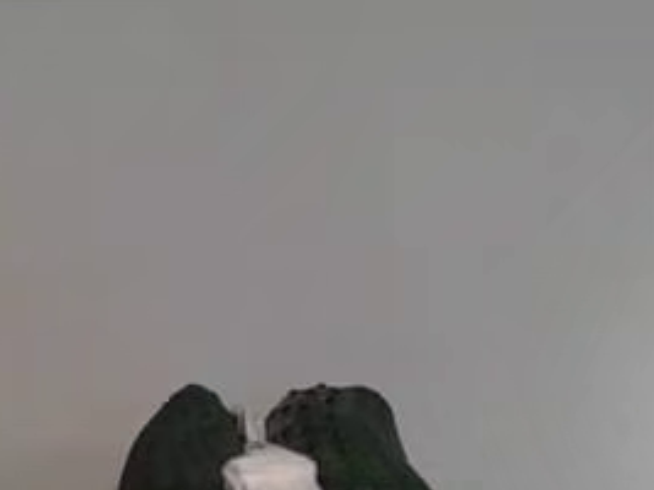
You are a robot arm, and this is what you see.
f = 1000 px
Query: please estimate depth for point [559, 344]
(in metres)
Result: Roughly 0.127m
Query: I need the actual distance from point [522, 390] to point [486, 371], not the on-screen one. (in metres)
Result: Roughly 0.005m
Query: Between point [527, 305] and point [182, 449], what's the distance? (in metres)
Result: Roughly 0.062m
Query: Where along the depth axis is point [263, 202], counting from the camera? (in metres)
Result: Roughly 0.140m
